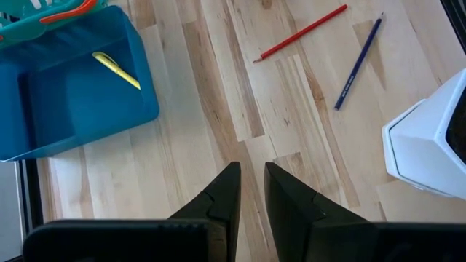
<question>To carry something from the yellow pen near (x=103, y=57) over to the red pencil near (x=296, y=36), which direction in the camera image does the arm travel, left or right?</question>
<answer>Right</answer>
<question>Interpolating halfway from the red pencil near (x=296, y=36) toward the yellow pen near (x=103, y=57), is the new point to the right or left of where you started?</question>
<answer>Left</answer>
